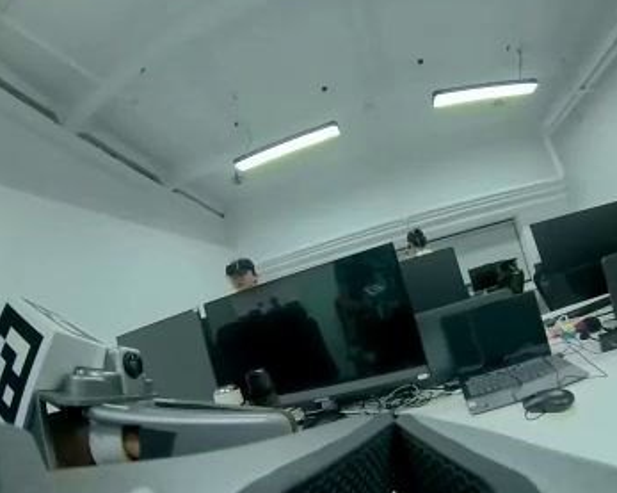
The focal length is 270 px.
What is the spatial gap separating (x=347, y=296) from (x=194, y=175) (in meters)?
3.669

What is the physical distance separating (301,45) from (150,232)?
256.1 centimetres

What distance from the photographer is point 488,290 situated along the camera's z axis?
2.754 m

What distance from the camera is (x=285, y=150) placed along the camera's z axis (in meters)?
2.888

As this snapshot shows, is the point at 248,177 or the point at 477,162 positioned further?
the point at 248,177

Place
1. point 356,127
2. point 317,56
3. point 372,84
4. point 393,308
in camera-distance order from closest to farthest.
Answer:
point 393,308 → point 317,56 → point 372,84 → point 356,127

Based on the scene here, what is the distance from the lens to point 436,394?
0.649 metres

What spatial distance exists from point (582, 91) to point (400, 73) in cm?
216.7

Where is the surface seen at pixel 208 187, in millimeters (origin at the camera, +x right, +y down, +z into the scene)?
(-1542, -904, 4278)

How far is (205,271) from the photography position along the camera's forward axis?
389.8cm

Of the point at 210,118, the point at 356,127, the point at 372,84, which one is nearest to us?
the point at 372,84

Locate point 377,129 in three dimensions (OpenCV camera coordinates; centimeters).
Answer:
(85.1, -159.5, 343.7)

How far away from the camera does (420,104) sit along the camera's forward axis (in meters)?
3.031

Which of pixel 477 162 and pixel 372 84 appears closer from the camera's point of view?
pixel 372 84

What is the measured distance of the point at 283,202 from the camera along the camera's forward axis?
426.8 cm

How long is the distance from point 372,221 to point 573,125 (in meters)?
3.073

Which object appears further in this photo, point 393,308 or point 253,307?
point 253,307

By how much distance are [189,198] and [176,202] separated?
0.985 feet

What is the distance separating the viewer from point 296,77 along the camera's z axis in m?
2.704

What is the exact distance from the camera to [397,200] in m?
3.557

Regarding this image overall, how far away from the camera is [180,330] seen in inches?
36.10

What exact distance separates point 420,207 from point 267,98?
7.526 feet

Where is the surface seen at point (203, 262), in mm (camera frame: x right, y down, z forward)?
(-1497, 202, 3927)
